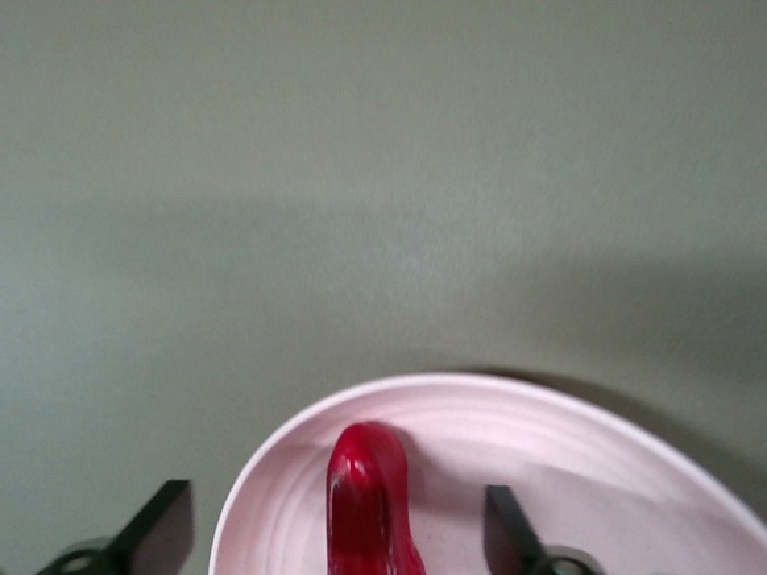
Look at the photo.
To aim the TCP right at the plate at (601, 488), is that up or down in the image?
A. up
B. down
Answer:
A
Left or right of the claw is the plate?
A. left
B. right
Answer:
B
